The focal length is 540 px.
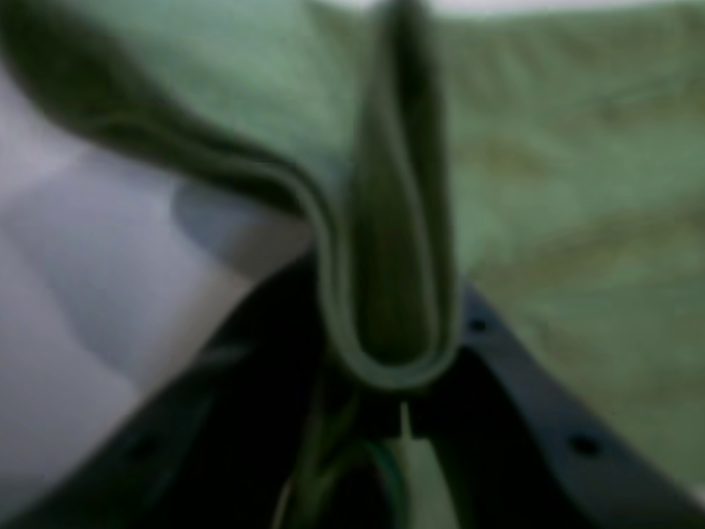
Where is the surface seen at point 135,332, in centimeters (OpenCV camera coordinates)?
(-6.8, 2.1, 17.1)

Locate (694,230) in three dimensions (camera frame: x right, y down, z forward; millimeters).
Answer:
(117, -12, 179)

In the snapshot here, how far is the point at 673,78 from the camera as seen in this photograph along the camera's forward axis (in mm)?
177

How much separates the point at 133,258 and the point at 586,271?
0.478ft

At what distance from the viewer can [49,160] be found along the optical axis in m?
0.169

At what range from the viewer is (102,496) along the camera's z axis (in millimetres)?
56

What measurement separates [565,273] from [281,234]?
3.67 inches

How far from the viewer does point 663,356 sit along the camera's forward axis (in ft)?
0.572

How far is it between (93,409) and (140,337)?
26 mm

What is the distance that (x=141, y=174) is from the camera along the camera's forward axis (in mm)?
172

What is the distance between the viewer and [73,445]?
16.7cm

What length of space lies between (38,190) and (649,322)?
0.200 metres

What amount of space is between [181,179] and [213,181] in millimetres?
10

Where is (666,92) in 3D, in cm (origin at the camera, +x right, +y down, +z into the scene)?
(10.6, -5.8, 17.7)

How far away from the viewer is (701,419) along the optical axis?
6.96 inches

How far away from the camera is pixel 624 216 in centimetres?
17.2

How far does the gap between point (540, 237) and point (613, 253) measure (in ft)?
0.094

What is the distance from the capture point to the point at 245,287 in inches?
6.93
